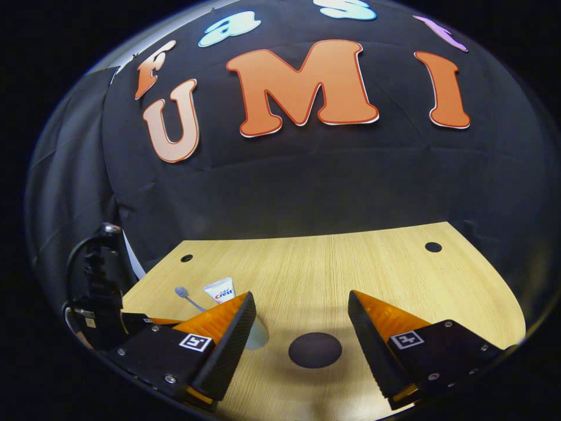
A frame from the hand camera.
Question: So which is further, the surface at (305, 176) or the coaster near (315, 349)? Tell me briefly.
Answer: The surface at (305, 176).

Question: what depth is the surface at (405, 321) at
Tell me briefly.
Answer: Roughly 7.5cm.

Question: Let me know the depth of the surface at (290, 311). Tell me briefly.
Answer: Close to 33.0cm.

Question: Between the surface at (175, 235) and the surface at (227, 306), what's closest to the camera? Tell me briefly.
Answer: The closer one is the surface at (227, 306).

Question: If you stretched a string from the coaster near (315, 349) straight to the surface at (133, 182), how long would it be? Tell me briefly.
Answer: The distance is about 96.8cm.

